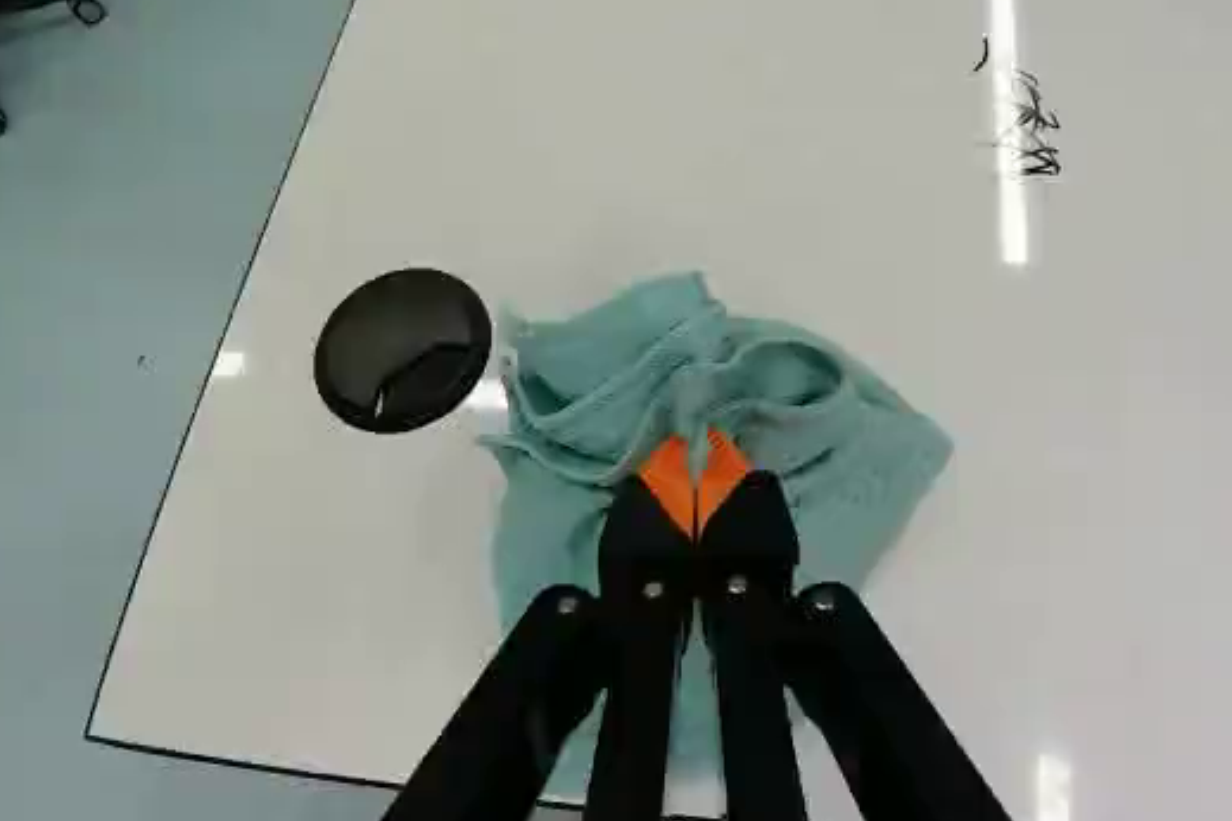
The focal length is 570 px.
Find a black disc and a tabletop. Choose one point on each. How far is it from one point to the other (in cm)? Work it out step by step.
Black disc: pixel (404, 354), depth ~ 28.7 cm
Tabletop: pixel (625, 55), depth ~ 35.1 cm
Difference in the image plane ~ 21.4 cm
Depth difference = 35.1 - 28.7 = 6.4 cm
Total distance = sqrt(difference in the image plane**2 + depth difference**2) = sqrt(21.4**2 + 6.4**2) = 22.3 cm
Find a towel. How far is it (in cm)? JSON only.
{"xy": [860, 442], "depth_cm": 21.3}
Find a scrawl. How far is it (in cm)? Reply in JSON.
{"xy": [1038, 129], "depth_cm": 33.1}
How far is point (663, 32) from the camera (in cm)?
35.7
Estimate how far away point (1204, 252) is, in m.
0.304
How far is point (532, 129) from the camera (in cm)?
33.3
